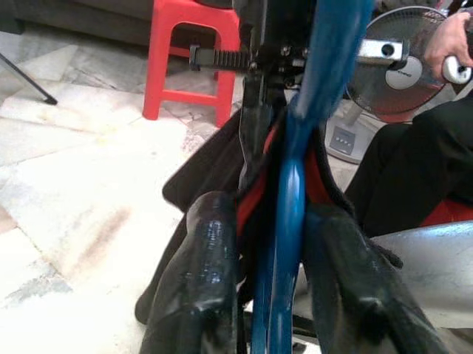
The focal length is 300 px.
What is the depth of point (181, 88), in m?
1.275
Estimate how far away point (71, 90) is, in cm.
112.3
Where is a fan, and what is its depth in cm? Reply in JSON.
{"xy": [383, 91], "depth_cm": 102.8}
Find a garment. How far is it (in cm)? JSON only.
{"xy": [416, 165], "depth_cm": 59.3}
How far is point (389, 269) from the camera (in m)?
0.064
